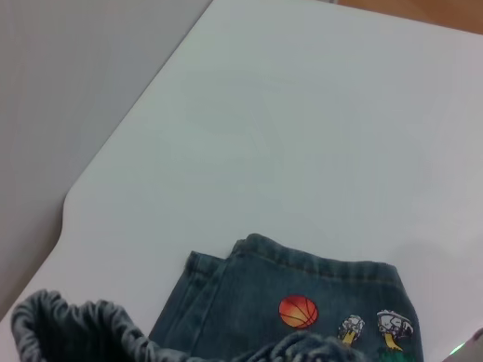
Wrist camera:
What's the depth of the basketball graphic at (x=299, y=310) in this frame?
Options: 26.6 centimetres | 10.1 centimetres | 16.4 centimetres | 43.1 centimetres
43.1 centimetres

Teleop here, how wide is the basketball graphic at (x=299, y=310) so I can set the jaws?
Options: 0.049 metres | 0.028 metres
0.028 metres

